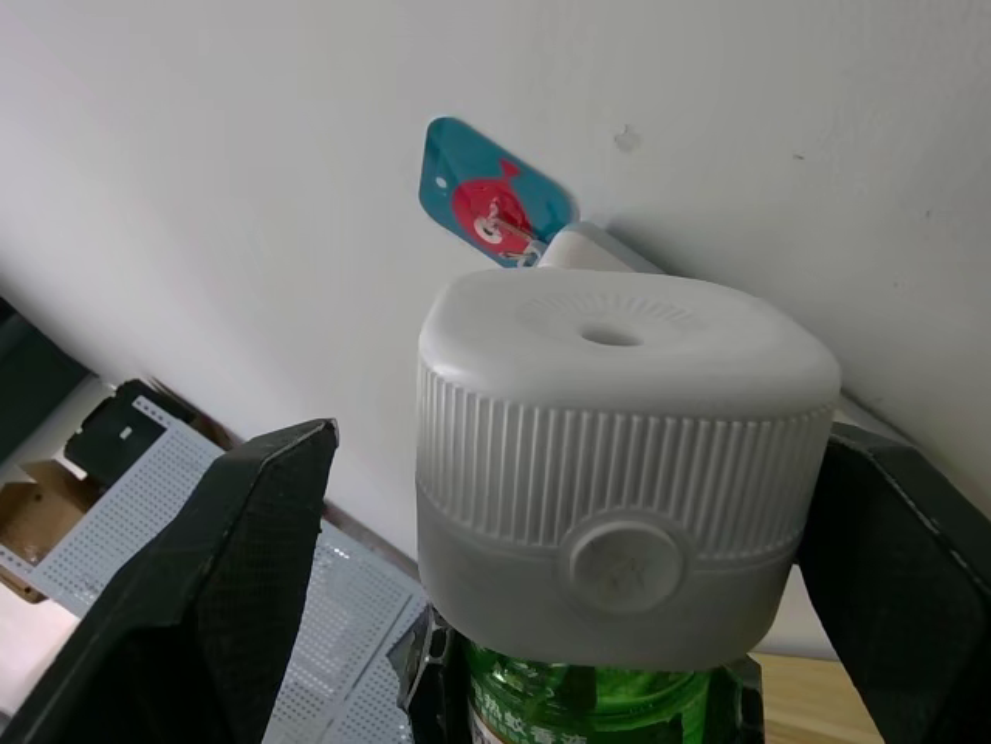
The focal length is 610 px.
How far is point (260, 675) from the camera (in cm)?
7.2
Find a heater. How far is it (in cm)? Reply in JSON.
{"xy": [620, 464], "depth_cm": 6.7}
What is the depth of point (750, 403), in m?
0.068
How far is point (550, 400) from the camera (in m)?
0.066
